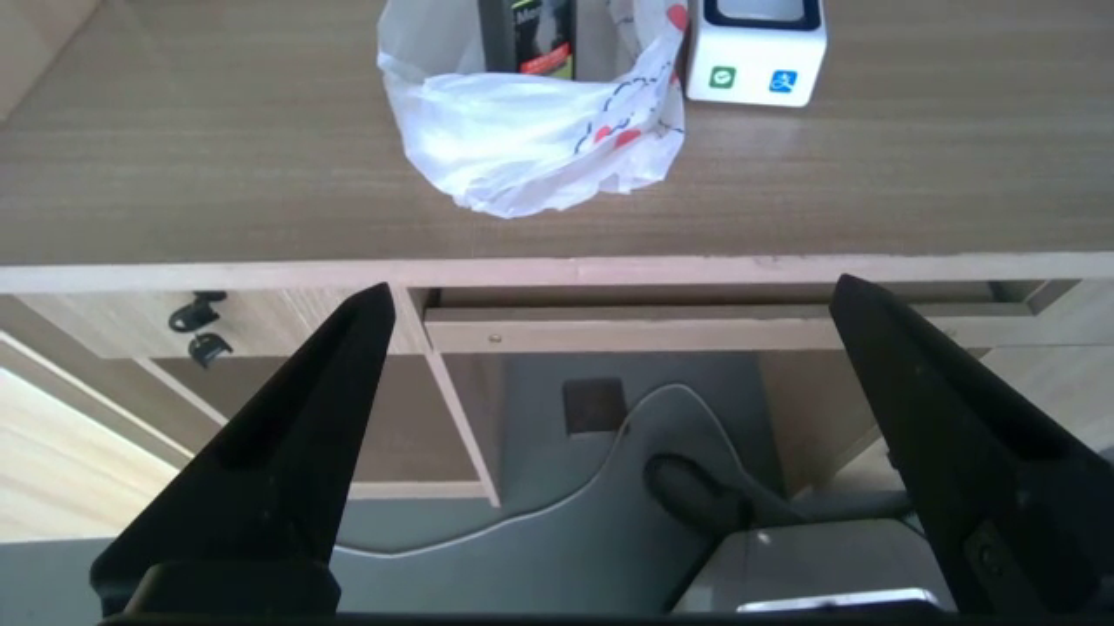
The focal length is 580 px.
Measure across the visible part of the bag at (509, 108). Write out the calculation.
Real size: about 18.0 cm
Opposite edges: (392, 108), (683, 108)
Size in the image = 683 - 392 = 291 px
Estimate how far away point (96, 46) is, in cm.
47.3
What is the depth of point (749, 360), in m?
1.024
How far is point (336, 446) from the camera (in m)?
0.102
